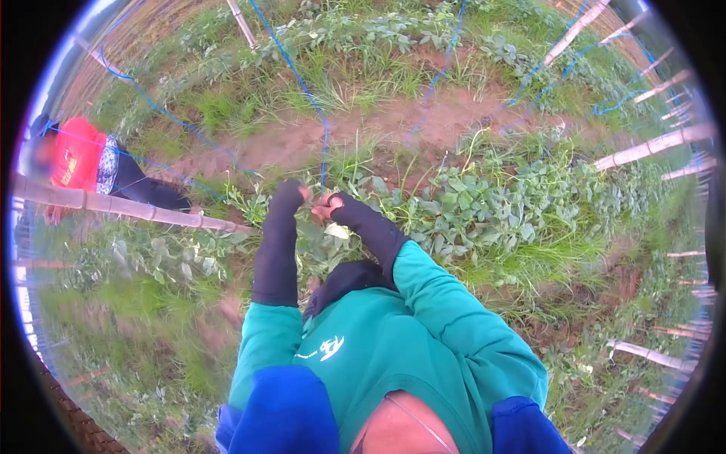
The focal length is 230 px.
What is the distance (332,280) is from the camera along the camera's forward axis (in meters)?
0.492

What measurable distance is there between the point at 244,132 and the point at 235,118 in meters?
0.133

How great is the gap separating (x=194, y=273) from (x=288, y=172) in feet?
2.916

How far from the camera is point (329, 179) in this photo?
3.947ft

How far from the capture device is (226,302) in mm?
1248

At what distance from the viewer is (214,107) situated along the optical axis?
1146mm

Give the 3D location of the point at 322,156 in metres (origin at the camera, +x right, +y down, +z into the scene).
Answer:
(-0.273, -0.449, 1.312)

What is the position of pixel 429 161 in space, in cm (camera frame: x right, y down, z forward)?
(33.5, -39.2, 121.7)

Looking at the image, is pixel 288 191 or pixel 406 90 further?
pixel 406 90

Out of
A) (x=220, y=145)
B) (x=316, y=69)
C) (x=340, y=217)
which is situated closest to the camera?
(x=340, y=217)

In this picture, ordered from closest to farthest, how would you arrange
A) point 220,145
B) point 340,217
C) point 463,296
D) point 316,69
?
point 463,296 < point 340,217 < point 316,69 < point 220,145

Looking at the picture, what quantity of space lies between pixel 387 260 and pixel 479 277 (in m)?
0.945

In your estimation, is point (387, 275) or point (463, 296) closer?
point (463, 296)

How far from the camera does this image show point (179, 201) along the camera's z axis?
1071mm

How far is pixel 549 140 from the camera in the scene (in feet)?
3.521

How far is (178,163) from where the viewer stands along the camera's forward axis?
4.302ft

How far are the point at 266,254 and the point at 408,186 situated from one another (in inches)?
38.28

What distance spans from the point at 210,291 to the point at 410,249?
1328 millimetres

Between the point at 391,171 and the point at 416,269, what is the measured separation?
977 mm

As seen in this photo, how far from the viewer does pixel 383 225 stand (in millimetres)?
438

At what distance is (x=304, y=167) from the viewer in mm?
1266

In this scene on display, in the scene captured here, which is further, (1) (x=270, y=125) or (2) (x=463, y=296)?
(1) (x=270, y=125)

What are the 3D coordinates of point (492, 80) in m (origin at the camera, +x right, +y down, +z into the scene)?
(0.912, -1.119, 1.271)
